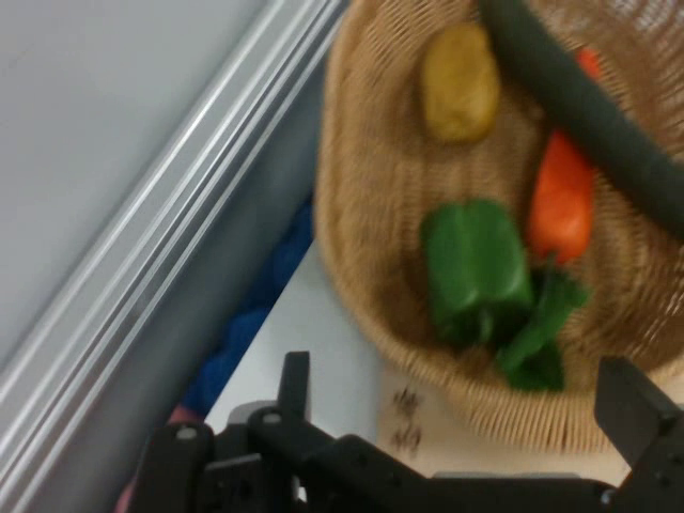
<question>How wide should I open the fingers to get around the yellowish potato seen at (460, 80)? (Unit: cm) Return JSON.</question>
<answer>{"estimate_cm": 5.6}</answer>
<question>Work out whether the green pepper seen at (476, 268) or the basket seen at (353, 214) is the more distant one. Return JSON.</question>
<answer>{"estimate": "basket"}</answer>
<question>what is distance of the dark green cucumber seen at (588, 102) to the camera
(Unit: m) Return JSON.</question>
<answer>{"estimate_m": 0.436}</answer>
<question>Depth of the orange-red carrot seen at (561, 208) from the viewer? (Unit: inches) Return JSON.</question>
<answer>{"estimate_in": 16.8}</answer>
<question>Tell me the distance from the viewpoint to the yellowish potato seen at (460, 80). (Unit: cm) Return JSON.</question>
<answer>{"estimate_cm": 45.6}</answer>
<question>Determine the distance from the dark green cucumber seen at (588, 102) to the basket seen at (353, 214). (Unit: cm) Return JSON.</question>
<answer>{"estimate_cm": 17.5}</answer>
